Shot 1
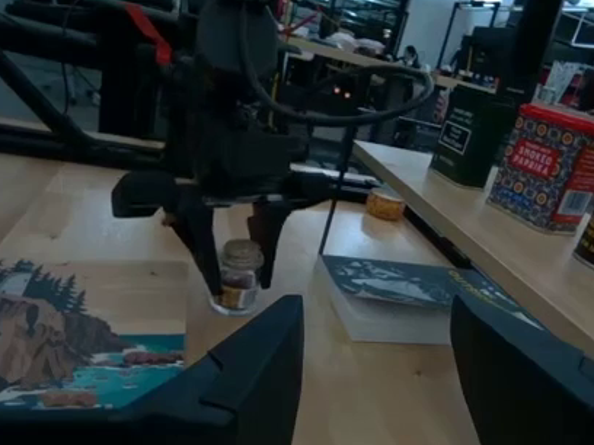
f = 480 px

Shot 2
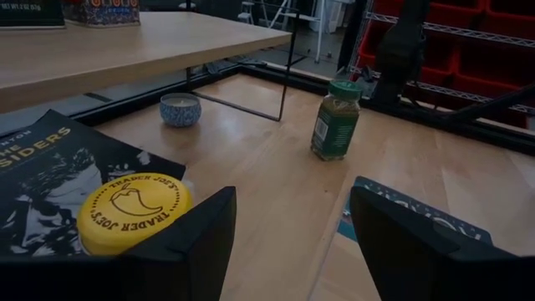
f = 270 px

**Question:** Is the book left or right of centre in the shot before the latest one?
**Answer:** right

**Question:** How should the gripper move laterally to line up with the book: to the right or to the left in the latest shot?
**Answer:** left

